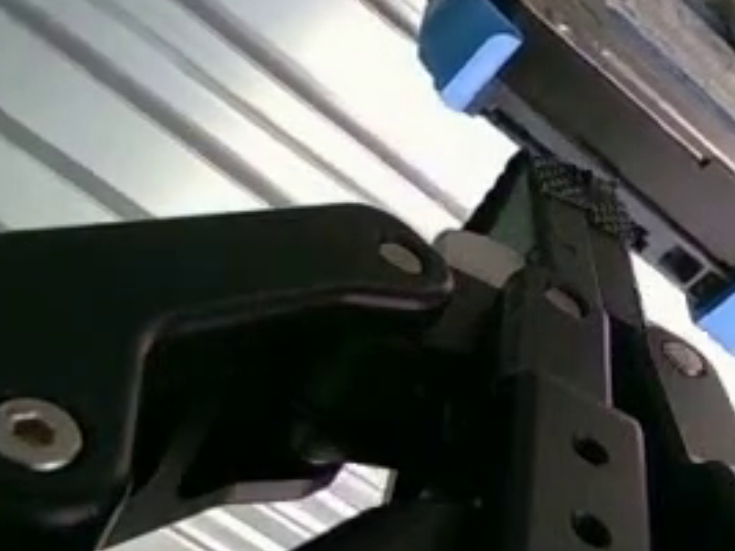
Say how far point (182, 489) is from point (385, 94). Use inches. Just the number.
10.7
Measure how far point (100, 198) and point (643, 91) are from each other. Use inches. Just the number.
9.9
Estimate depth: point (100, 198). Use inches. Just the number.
15.6
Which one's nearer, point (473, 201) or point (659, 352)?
point (659, 352)
